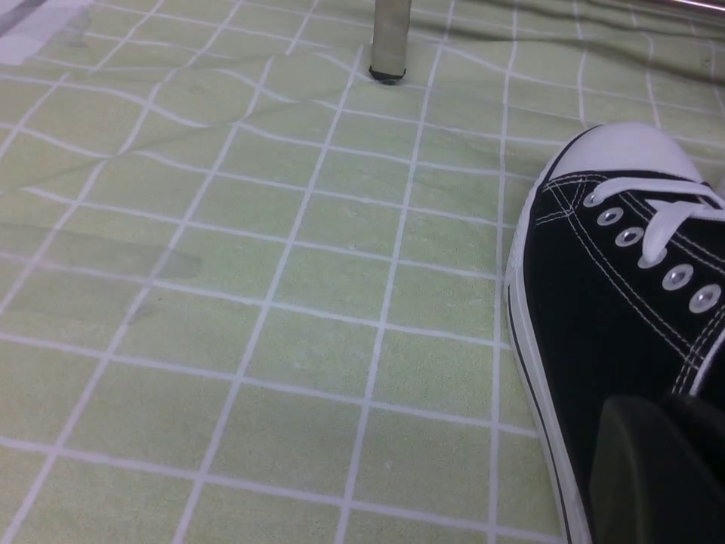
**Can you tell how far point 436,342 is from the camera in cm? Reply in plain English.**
Close to 27.5 cm.

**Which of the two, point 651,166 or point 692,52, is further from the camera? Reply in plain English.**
Farther: point 692,52

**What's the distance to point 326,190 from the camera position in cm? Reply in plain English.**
Somewhere near 33.9 cm.

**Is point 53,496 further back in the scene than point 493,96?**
no

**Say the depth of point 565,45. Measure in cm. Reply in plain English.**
Approximately 48.0 cm.

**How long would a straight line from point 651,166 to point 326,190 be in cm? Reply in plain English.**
The distance is about 15.0 cm.

